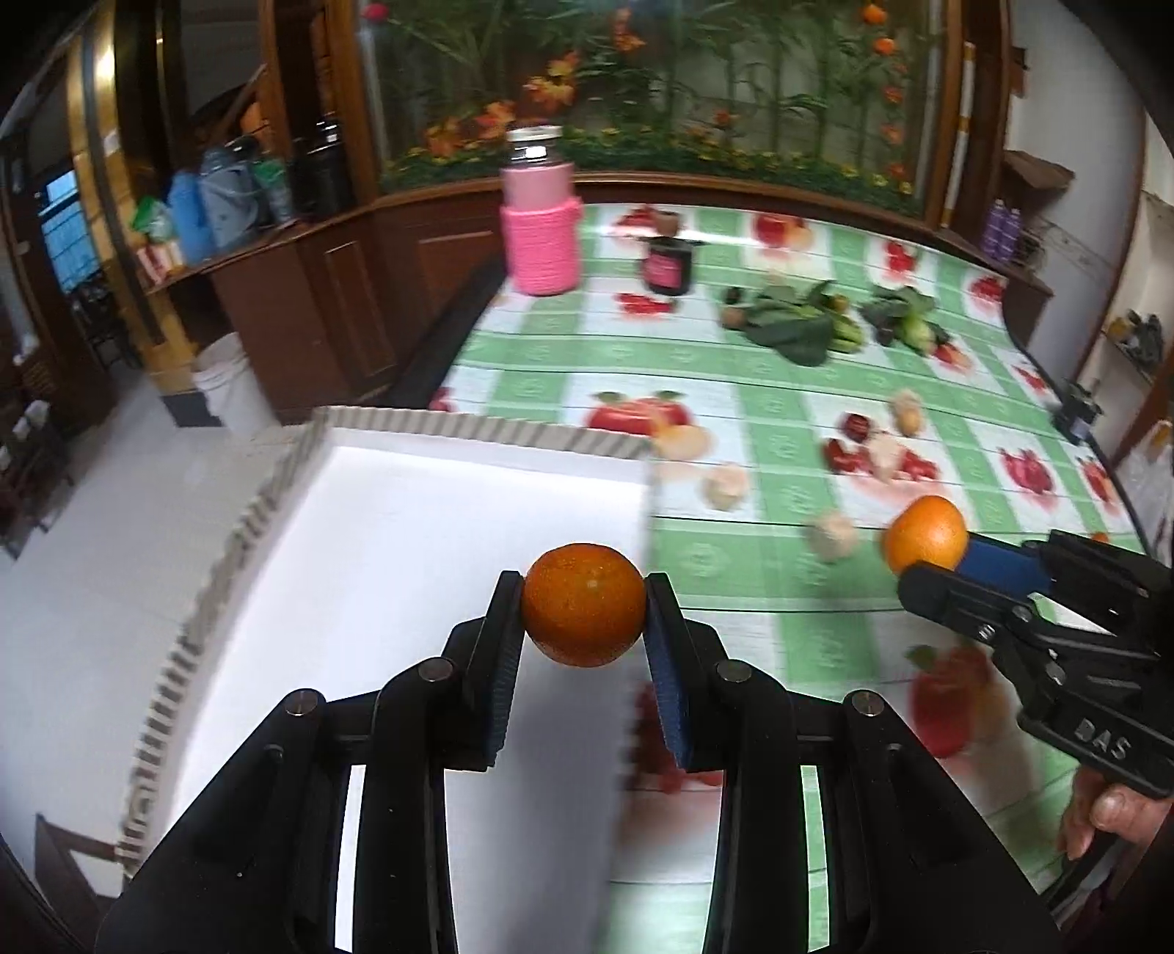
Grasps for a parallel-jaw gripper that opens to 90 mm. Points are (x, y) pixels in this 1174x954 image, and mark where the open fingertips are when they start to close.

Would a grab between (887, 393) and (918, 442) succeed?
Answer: Yes

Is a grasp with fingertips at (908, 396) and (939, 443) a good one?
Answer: No

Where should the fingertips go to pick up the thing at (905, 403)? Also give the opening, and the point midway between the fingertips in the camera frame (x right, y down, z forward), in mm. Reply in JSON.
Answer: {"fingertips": [[880, 408], [927, 429]], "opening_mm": 50, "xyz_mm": [276, -53, 314]}

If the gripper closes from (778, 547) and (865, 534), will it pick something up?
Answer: Yes

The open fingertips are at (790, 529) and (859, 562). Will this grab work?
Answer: Yes

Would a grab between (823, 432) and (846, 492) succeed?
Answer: Yes

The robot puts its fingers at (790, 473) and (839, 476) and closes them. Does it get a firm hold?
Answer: No

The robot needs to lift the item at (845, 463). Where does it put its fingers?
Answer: [[811, 458], [856, 462]]

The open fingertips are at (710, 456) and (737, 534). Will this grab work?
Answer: Yes

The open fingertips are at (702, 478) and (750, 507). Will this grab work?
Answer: Yes

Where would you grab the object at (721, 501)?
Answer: [[691, 481], [756, 502]]

